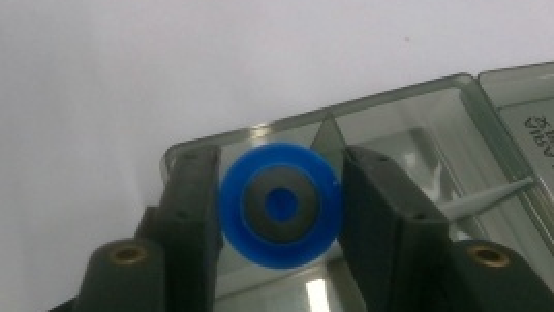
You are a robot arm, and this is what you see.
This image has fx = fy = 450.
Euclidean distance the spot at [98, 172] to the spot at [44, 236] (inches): 1.3
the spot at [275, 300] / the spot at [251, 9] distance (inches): 6.0
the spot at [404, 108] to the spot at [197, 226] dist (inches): 5.9
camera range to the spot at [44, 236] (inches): 6.9
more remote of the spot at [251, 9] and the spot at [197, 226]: spot at [251, 9]
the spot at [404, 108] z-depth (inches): 7.8
